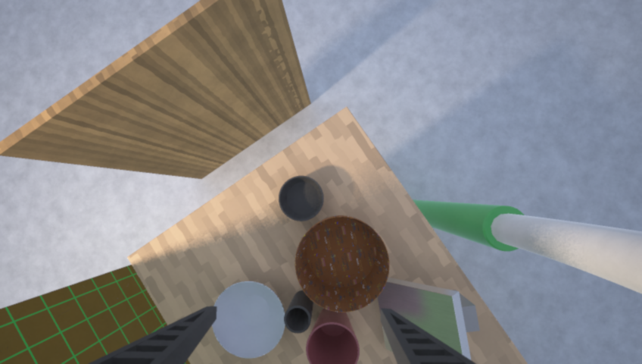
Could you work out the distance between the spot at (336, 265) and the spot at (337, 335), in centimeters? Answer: 14.3 cm
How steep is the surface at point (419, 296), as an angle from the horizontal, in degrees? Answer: 51°
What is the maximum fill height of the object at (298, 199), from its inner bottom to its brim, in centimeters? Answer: 3.1 cm
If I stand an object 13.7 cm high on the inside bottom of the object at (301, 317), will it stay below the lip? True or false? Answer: false
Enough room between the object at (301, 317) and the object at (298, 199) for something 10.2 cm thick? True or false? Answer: true
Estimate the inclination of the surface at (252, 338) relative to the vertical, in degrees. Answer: 52°
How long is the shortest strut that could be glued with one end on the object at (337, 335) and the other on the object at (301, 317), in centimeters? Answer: 0.7 cm
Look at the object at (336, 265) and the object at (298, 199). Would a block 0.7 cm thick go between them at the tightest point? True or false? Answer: true
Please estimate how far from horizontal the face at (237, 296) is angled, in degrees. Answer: 36°
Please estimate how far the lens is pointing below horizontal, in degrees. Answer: 86°
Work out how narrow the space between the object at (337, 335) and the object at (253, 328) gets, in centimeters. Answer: 5.6 cm
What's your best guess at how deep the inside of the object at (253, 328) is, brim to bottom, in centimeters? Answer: 4.1 cm
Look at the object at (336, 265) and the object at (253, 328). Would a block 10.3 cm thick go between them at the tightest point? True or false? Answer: false
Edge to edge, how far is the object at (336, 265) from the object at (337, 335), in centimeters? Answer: 1.8 cm
